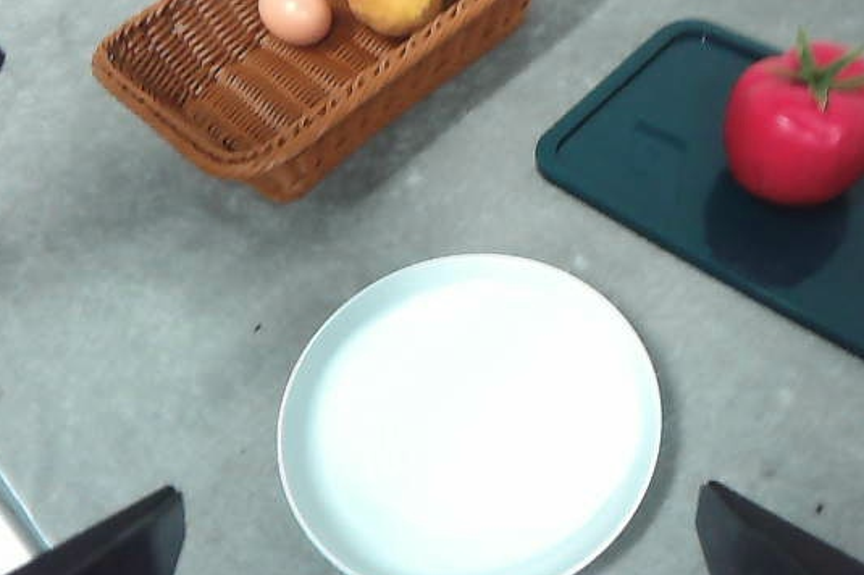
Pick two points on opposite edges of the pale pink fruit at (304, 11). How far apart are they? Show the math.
Physical size ≈ 5.2 cm
Opposite edges: (259, 11), (333, 11)
Apparent size = 333 − 259 = 74 px
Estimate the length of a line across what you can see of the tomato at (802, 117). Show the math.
Physical size ≈ 7.7 cm
Opposite edges: (779, 56), (834, 197)
Apparent size = √((834 − 779)² + (197 − 56)²) = 151 px
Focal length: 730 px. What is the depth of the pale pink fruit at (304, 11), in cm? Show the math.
Depth = focal length × physical size / apparent size = 730 × 5.2 / 74 = 51.3 cm
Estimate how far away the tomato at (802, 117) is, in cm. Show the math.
Depth = focal length × physical size / apparent size = 730 × 7.7 / 151 = 37.2 cm
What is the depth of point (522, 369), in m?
0.375
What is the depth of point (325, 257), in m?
0.441
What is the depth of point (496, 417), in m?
0.364
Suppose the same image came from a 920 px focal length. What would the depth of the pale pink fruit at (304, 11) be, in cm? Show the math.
Depth = focal length × physical size / apparent size = 920 × 5.2 / 74 = 64.6 cm
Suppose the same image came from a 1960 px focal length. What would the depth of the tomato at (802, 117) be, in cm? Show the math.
Depth = focal length × physical size / apparent size = 1960 × 7.7 / 151 = 99.9 cm
